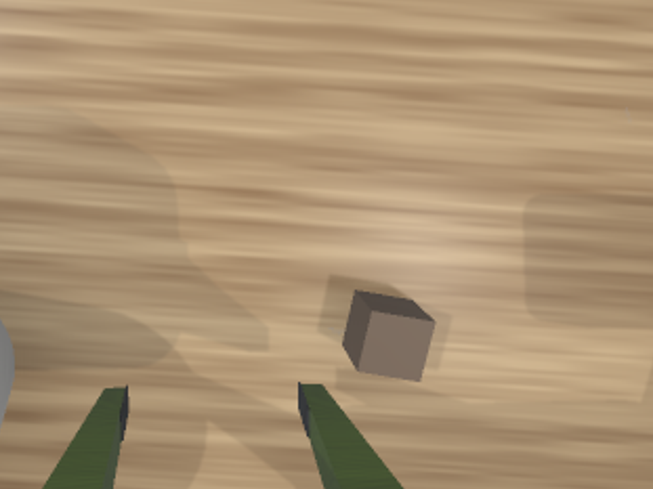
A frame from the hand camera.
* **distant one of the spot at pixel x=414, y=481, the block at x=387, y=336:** the spot at pixel x=414, y=481
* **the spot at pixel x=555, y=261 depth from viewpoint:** 21 cm
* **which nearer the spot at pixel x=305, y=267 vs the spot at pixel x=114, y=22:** the spot at pixel x=114, y=22
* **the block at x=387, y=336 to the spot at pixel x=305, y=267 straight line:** 3 cm
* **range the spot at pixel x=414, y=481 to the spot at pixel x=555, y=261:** 9 cm
